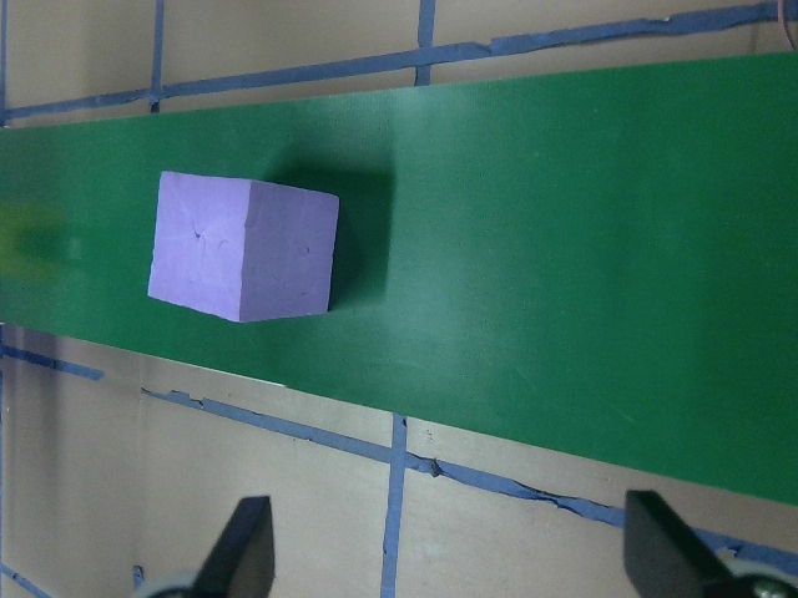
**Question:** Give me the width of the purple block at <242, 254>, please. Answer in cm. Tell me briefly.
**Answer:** The breadth of the purple block at <242, 254> is about 8.3 centimetres.

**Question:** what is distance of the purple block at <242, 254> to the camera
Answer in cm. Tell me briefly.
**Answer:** The camera is separated from the purple block at <242, 254> by 24.2 centimetres.

